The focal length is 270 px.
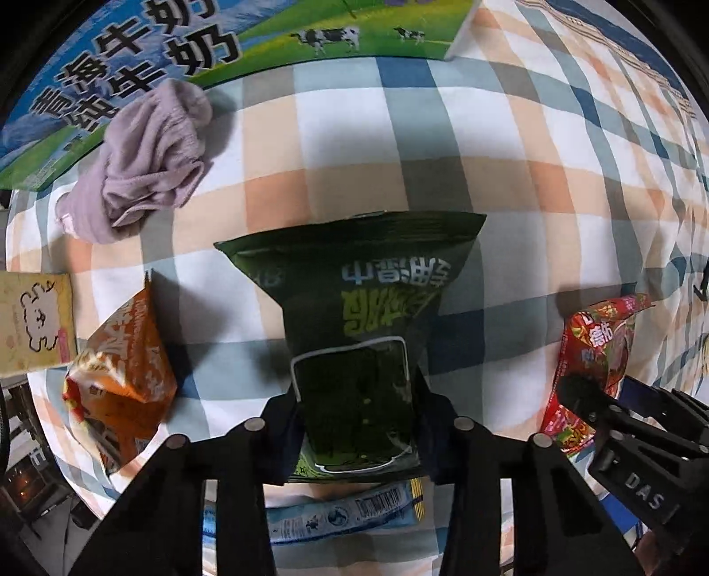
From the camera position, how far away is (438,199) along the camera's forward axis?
124 mm

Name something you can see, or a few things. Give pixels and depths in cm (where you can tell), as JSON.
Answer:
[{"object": "green packet", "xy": [354, 319], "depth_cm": 8.2}, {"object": "purple cloth", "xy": [150, 155], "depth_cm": 8.9}, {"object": "milk carton box", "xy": [221, 40]}]

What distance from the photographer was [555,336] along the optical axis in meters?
0.138

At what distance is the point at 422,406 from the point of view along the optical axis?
0.286 ft

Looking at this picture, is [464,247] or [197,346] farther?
[197,346]

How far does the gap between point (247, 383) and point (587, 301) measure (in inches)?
8.70

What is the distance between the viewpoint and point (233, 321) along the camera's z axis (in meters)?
0.129

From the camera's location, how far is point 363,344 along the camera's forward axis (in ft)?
0.271

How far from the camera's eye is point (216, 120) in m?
0.112

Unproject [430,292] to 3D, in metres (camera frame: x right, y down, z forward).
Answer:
(0.023, -0.003, 0.084)

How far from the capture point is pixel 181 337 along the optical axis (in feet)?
0.424

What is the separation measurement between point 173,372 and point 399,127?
0.182m

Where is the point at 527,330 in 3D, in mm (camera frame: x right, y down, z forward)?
(100, 17, 136)

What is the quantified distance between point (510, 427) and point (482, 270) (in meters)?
0.107

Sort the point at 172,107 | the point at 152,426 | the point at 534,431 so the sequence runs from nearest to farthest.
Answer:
the point at 172,107 → the point at 152,426 → the point at 534,431

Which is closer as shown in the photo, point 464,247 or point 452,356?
point 464,247

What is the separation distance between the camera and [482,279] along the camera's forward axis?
0.131 meters

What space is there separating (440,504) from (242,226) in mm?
219
